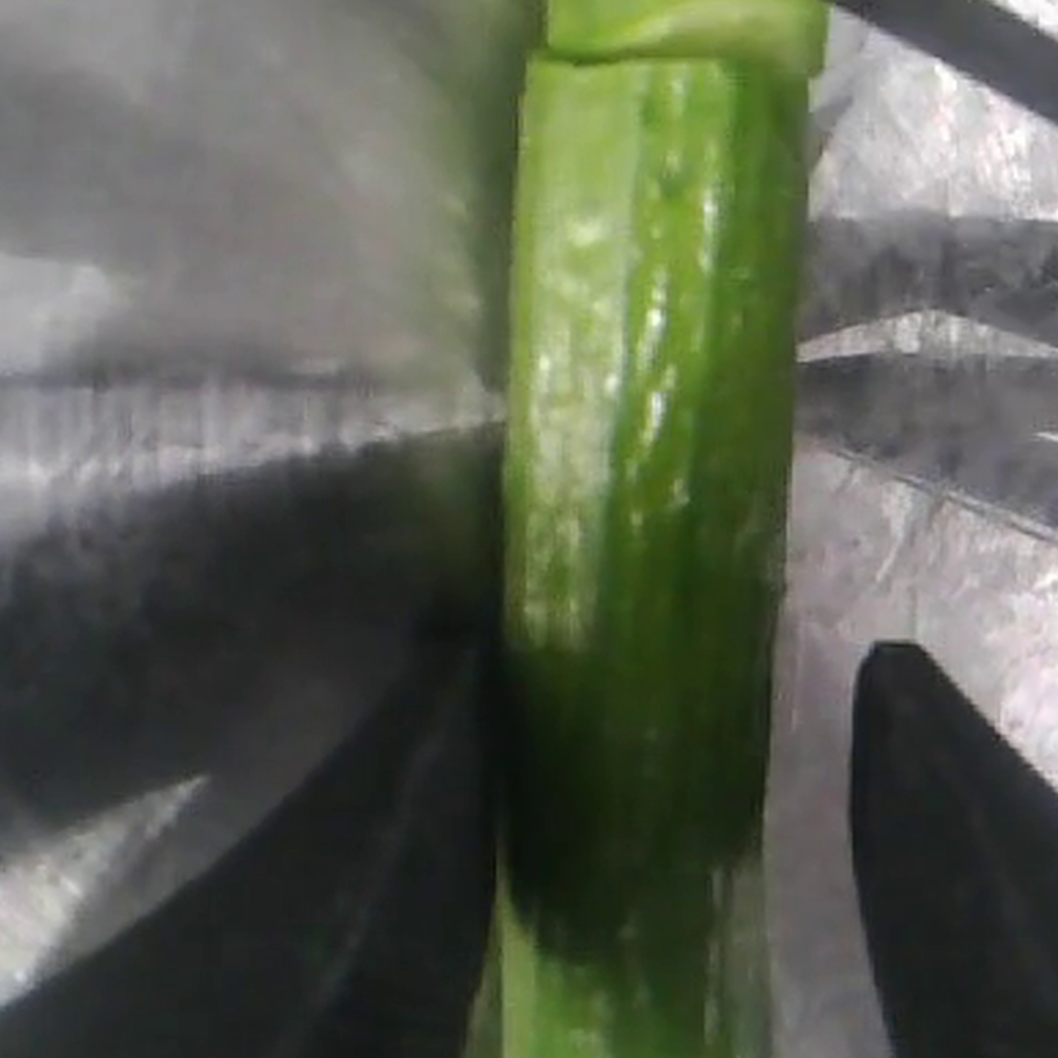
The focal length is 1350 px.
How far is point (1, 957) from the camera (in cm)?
9.8
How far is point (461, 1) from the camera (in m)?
0.10
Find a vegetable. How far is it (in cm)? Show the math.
Pixel: (664, 111)
Edge pixels: (505, 489), (784, 505)
Size in pixels = √((784 − 505)² + (505 − 489)²) = 279 px
Physical size ≈ 2.2 cm
Distance from the camera = focal length × physical size ÷ size in pixels = 1350 × 2.2 ÷ 279 = 10.6 cm
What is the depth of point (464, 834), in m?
0.10
